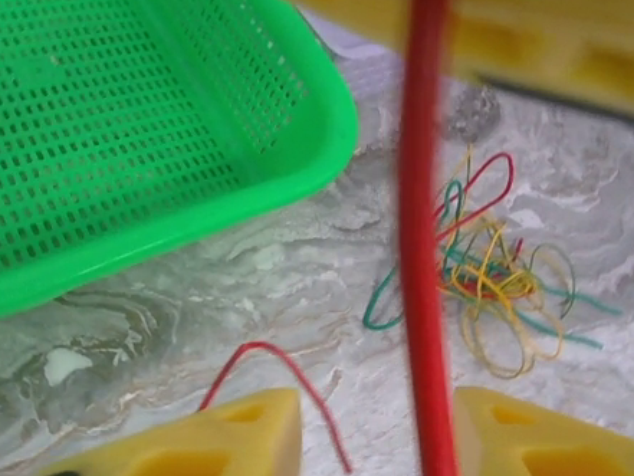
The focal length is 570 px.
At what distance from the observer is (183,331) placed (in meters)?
0.339

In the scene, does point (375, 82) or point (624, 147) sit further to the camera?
point (624, 147)

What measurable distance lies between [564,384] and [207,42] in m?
0.359

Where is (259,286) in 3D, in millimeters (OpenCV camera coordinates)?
(-36, 31, 367)

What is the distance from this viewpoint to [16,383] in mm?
301

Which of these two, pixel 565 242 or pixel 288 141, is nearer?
pixel 288 141

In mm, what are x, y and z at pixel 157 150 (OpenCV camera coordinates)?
(-106, -59, 383)

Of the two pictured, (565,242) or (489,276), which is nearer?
(489,276)

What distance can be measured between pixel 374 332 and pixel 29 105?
0.266 metres

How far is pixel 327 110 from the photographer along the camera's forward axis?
0.332m

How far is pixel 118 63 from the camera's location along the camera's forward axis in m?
0.409

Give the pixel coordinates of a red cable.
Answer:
[426,220]

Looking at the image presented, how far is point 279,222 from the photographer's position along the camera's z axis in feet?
1.293

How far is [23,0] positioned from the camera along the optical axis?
0.408 m

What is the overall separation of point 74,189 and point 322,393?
0.194 meters

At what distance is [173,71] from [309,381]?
0.245 m

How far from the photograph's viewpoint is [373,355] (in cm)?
36.9

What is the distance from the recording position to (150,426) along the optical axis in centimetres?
31.0

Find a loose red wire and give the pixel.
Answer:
[292,367]
